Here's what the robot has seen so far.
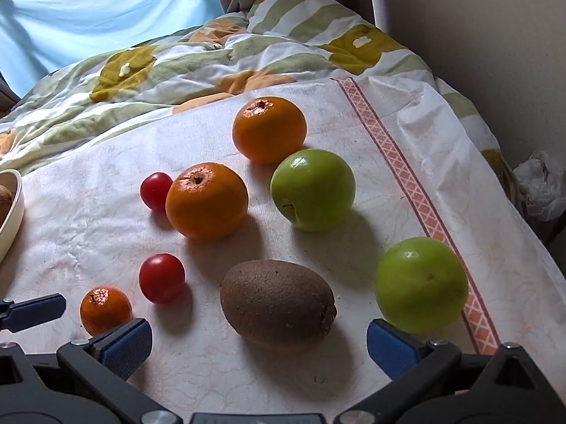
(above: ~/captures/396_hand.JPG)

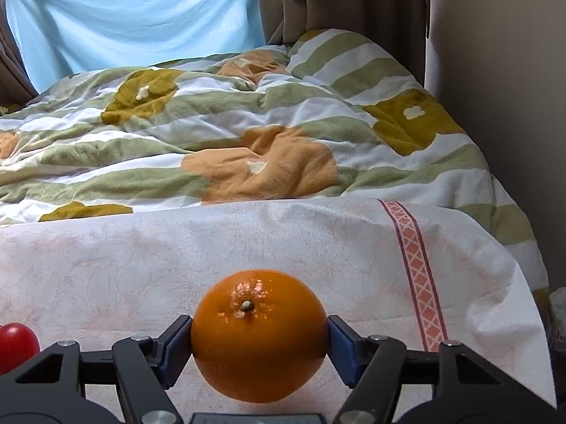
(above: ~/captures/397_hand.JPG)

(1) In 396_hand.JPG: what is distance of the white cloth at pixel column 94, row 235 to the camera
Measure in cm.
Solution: approximately 28.1 centimetres
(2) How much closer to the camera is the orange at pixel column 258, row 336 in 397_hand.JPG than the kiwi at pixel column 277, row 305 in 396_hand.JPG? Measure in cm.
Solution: 5.6 centimetres
